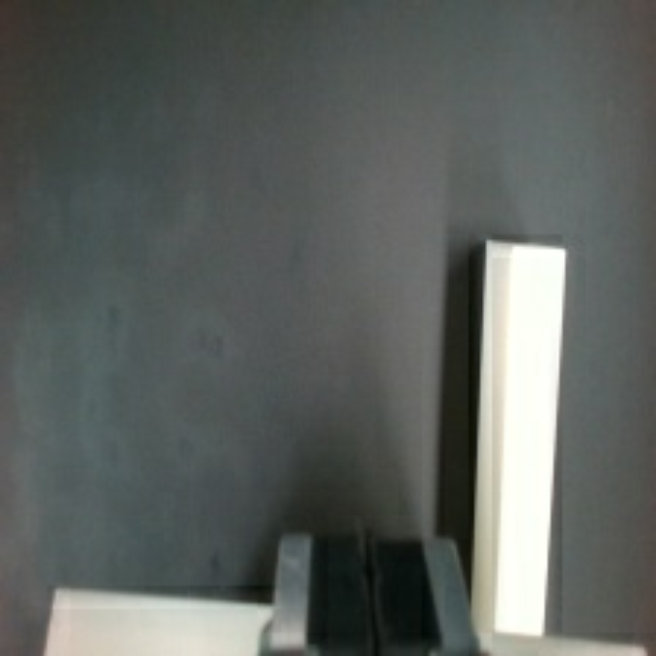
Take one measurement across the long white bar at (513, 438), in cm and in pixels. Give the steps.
Actual size ≈ 3.2 cm
Opposite edges: (479, 437), (555, 440)
Apparent size = √((555 - 479)² + (440 - 437)²) = 76 px
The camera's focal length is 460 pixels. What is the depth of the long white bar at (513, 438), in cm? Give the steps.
Distance from the camera = focal length · actual size / apparent size = 460 · 3.2 / 76 = 19.4 cm
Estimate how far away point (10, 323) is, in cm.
20.8
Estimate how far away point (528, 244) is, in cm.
21.1
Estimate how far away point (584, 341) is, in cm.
21.5
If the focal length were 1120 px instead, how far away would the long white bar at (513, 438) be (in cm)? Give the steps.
Distance from the camera = focal length · actual size / apparent size = 1120 · 3.2 / 76 = 47.2 cm
